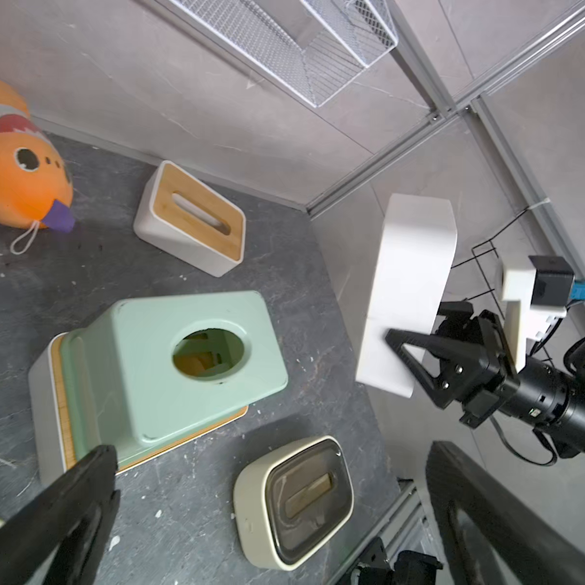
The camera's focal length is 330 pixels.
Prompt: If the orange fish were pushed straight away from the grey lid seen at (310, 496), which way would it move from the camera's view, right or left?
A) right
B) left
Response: B

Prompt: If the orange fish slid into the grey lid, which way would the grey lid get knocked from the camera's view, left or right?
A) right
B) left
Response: A

